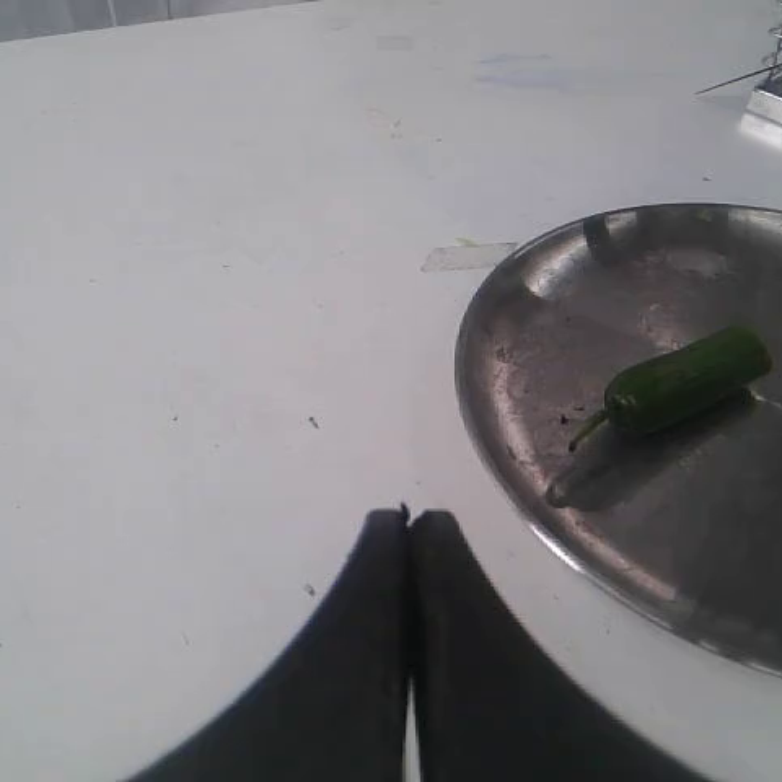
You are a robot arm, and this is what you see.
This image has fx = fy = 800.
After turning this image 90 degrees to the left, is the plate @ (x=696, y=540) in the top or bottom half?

Top.

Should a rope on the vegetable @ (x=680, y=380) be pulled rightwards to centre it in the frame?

No.

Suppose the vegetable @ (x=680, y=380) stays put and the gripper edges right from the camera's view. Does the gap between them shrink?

Yes.

